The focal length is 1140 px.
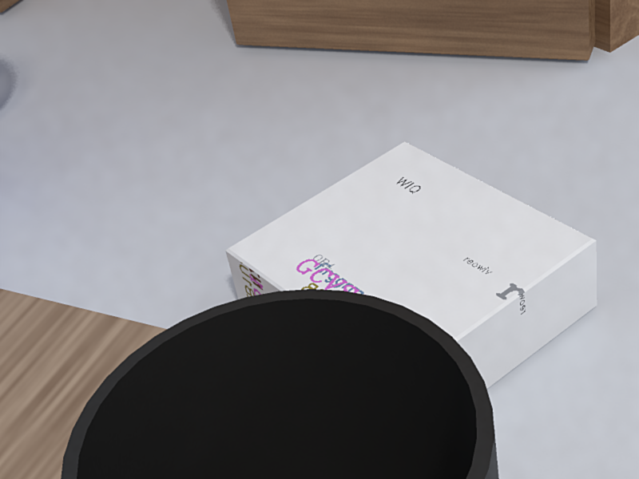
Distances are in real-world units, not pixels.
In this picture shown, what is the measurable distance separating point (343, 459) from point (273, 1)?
0.278 metres

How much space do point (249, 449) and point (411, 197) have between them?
0.128m

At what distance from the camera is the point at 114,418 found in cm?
22.6

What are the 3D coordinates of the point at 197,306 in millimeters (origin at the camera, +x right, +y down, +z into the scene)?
(-41, 23, 381)

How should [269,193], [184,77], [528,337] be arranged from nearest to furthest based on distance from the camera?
[528,337] < [269,193] < [184,77]

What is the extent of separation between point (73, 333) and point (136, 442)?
15.2cm

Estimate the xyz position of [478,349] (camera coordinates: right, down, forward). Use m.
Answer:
(0.044, 0.031, 0.318)

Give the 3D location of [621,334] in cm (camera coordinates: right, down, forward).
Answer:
(9.0, 2.8, 34.0)

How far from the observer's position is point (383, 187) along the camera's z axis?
0.370 metres

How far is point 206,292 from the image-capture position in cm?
38.6

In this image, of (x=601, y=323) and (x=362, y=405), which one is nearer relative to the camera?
(x=362, y=405)

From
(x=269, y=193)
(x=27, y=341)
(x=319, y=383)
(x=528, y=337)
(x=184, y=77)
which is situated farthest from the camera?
(x=184, y=77)

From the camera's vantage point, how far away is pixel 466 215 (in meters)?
0.351

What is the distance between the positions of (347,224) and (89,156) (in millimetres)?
154

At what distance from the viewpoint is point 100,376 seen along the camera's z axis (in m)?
0.361

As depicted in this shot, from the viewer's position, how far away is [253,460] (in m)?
0.263

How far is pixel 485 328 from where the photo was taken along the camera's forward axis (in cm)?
31.6

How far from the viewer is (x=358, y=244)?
348 millimetres

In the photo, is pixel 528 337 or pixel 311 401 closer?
pixel 311 401

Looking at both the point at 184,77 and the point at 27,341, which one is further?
the point at 184,77

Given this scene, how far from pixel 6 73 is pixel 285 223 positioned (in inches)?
9.19

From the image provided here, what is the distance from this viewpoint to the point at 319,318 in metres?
0.238

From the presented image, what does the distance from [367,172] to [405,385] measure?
0.148 m
